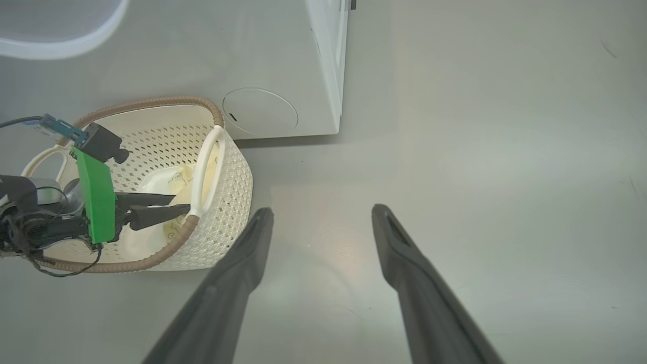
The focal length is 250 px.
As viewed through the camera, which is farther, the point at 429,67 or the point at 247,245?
the point at 429,67

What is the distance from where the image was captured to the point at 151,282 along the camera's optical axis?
1.260ft

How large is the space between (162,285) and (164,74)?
309mm

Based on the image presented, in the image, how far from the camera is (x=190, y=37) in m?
0.255

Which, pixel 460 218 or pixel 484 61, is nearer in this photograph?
pixel 460 218

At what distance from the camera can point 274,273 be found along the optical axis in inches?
13.80

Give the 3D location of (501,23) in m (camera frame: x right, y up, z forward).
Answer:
(0.345, 0.303, 0.470)

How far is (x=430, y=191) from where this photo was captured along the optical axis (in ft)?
1.175

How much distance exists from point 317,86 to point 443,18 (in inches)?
15.12

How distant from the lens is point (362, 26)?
53.1 centimetres

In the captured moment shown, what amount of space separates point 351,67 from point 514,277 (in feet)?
1.403

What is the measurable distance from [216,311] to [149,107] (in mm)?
388

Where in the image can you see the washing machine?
(282, 50)

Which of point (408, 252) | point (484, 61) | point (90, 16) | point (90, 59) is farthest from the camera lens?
point (484, 61)

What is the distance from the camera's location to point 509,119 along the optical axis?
0.384 meters

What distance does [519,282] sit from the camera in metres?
0.291

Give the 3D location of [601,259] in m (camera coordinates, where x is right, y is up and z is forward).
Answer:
(0.335, -0.097, 0.282)

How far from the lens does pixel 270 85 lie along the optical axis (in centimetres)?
30.9
